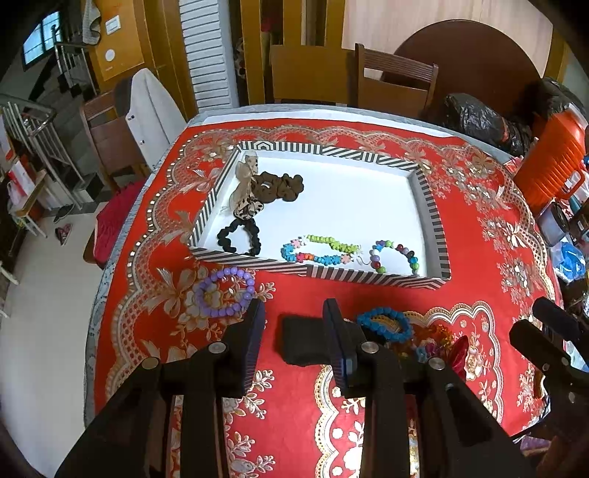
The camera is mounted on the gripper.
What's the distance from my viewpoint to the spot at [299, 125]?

47 cm

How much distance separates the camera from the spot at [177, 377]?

7 cm

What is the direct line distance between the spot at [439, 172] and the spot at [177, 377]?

53 cm

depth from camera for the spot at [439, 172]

40 cm

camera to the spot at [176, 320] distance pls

24 cm

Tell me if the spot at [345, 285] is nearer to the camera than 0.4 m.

yes

